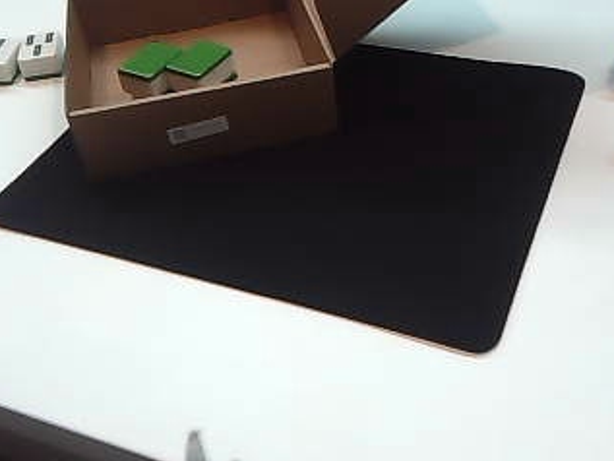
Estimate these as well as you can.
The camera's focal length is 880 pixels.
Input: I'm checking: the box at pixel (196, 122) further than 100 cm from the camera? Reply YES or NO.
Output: NO
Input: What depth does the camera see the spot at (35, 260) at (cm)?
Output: roughly 58.1 cm
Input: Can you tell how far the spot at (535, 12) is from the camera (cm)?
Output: roughly 75.2 cm
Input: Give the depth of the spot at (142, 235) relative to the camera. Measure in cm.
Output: roughly 58.6 cm
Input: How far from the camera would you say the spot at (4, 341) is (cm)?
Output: roughly 53.0 cm
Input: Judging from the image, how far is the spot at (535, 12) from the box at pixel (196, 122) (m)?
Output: roughly 0.329 m
